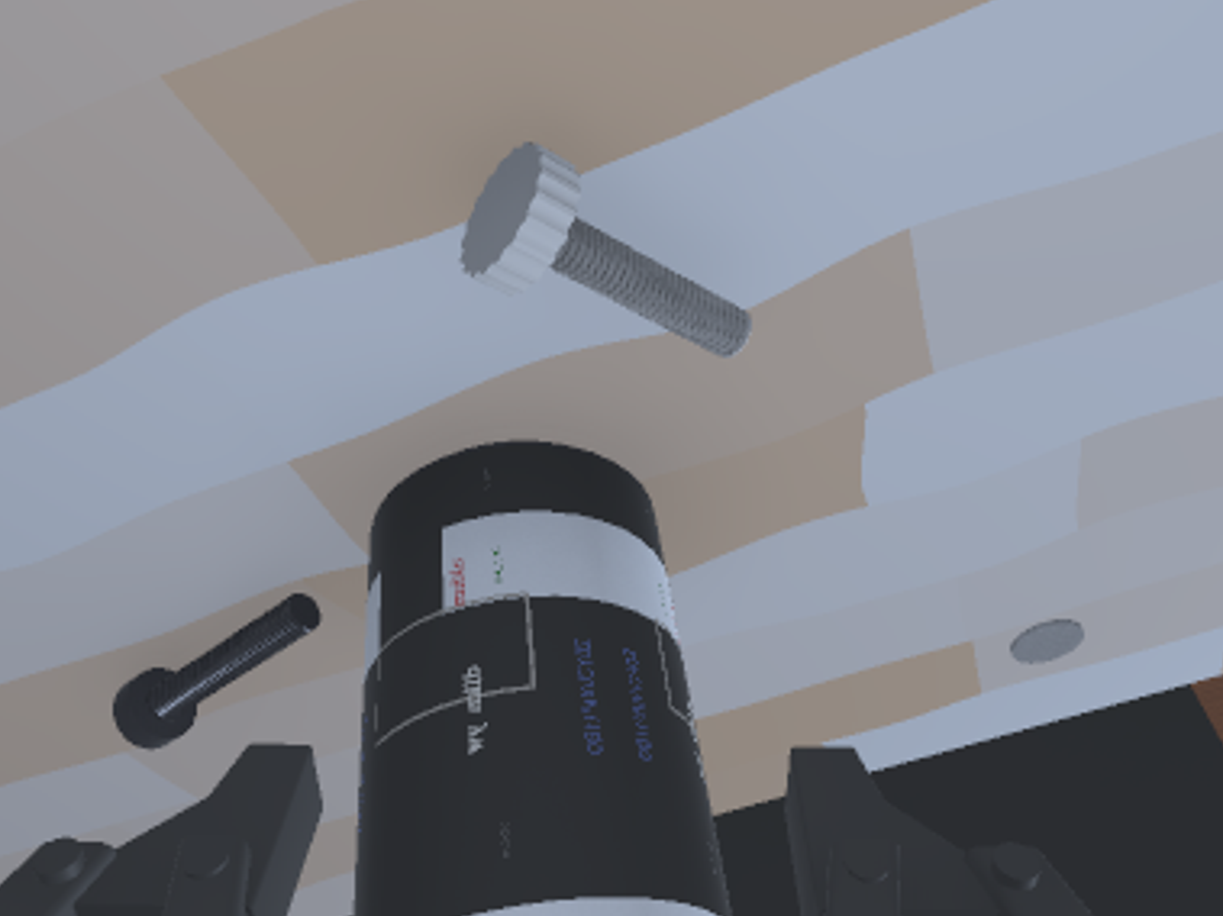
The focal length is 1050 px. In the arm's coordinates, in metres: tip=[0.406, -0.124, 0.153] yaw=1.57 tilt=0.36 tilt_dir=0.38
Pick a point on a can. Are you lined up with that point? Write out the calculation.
Can: pixel (534, 814)
Where the gripper would land: (507, 264)
Offset right in the image ≈ -0.005 m (measured parallel to the ground, though from here the point appears right of the landing spot)
Offset up in the image ≈ -0.044 m
Image right, in the arm's axes = (cos(yaw), sin(yaw)) = (cos(1.57), sin(1.57)) = (0.001, 1.000)
Image up, in the arm's axes = (-sin(yaw), cos(yaw)) = (-1.000, 0.001)
Move = offset right * image right + offset up * image up = -0.005 * (0.001, 1.000) + (-0.044) * (-1.000, 0.001) = (0.044, -0.005) m
Goal = tip + move = (0.406, -0.124) + (0.044, -0.005) = (0.450, -0.129) m
Distance to move = sqrt(0.044^2 + (-0.005)^2) = 0.044 m
Lined up (within 0.02 m)? 0.044 >= 0.02, so no
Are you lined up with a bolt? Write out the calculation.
Bolt: pixel (537, 224)
Where the gripper would land: (507, 264)
Offset right in the image ≈ 0.005 m
Offset up in the image ≈ 0.025 m
Image right, in the arm's axes = (cos(yaw), sin(yaw)) = (cos(1.57), sin(1.57)) = (0.001, 1.000)
Image up, in the arm's axes = (-sin(yaw), cos(yaw)) = (-1.000, 0.001)
Move = offset right * image right + offset up * image up = 0.005 * (0.001, 1.000) + 0.025 * (-1.000, 0.001) = (-0.025, 0.005) m
Goal = tip + move = (0.406, -0.124) + (-0.025, 0.005) = (0.381, -0.119) m
Distance to move = sqrt((-0.025)^2 + 0.005^2) = 0.025 m
Lined up (within 0.02 m)? 0.025 >= 0.02, so no
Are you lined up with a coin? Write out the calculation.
Coin: pixel (1047, 640)
Where the gripper would land: (507, 264)
Offset right in the image ≈ 0.150 m
Offset up in the image ≈ -0.161 m
Image right, in the arm's axes = (cos(yaw), sin(yaw)) = (cos(1.57), sin(1.57)) = (0.001, 1.000)
Image up, in the arm's axes = (-sin(yaw), cos(yaw)) = (-1.000, 0.001)
Move = offset right * image right + offset up * image up = 0.150 * (0.001, 1.000) + (-0.161) * (-1.000, 0.001) = (0.161, 0.150) m
Goal = tip + move = (0.406, -0.124) + (0.161, 0.150) = (0.567, 0.026) m
Distance to move = sqrt(0.161^2 + 0.150^2) = 0.220 m
Lined up (within 0.02 m)? 0.220 >= 0.02, so no
